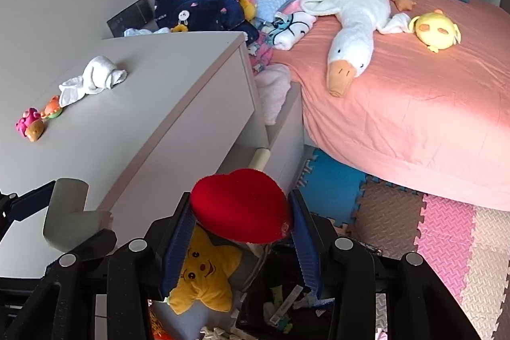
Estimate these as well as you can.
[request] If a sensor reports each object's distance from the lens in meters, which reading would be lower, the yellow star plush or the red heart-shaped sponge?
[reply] the red heart-shaped sponge
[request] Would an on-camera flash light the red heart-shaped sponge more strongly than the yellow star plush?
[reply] yes
